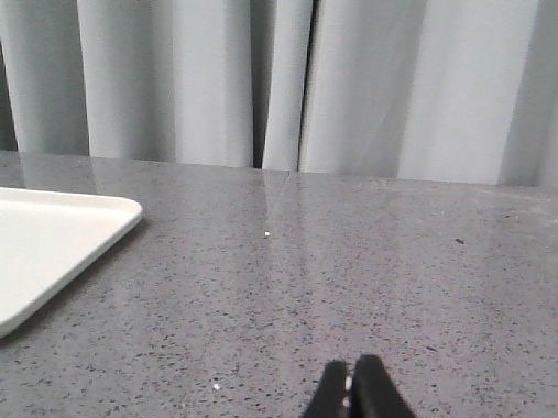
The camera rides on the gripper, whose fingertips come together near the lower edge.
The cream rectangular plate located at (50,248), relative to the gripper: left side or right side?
left
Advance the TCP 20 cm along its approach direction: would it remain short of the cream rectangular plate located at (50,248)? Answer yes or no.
Yes
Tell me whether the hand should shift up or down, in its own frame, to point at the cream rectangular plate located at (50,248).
Down
